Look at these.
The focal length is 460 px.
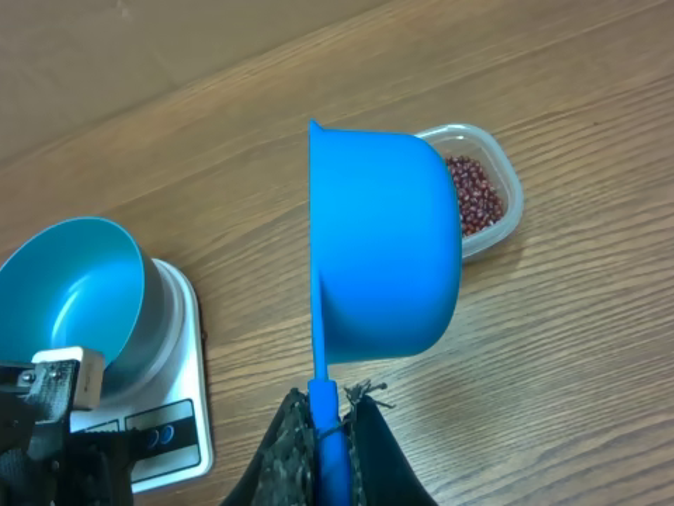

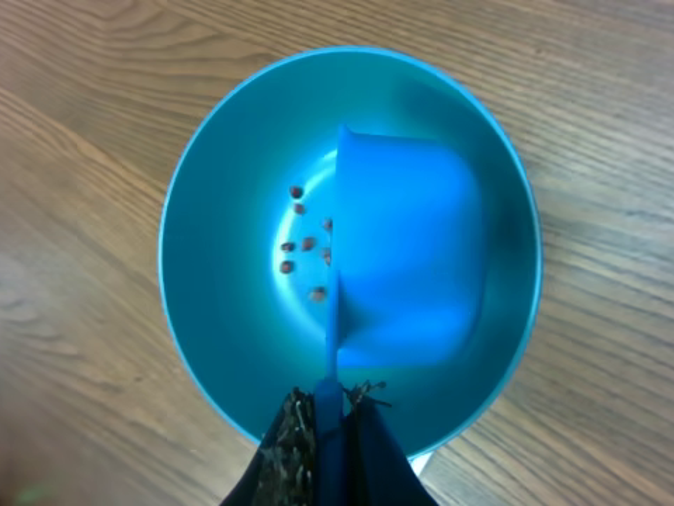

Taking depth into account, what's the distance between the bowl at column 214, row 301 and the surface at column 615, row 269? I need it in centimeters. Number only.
20.4
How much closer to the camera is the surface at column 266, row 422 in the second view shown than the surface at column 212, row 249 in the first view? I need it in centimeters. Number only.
28.2
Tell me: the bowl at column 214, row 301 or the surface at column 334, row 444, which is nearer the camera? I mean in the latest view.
surface at column 334, row 444
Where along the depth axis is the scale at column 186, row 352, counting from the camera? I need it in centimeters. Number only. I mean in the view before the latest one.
41.7
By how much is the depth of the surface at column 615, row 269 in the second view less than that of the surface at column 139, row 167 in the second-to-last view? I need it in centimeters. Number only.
34.1
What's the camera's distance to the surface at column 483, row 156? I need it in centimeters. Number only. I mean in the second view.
17.6
